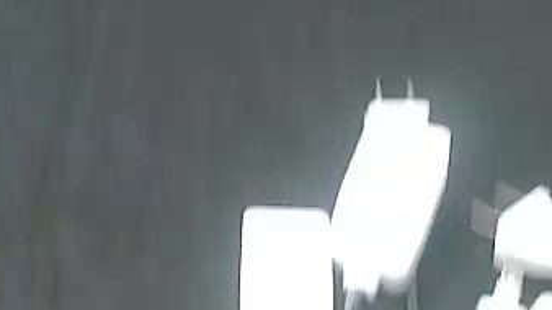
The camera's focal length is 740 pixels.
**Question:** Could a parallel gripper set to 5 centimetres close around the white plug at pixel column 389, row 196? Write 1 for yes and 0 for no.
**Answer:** 1

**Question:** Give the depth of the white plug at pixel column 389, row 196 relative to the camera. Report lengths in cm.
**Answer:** 25.4 centimetres

